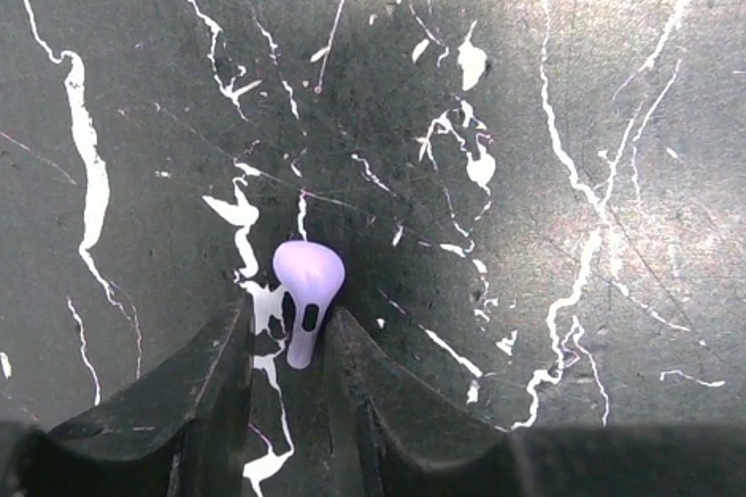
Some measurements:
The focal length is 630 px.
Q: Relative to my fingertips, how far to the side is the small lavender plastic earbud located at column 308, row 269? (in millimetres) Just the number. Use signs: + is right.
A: +5
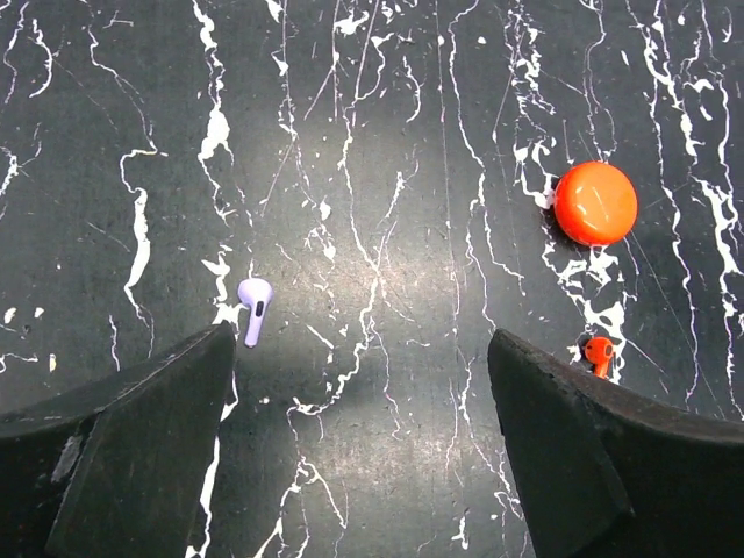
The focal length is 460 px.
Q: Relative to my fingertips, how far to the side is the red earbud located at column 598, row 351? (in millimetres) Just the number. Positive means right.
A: +133
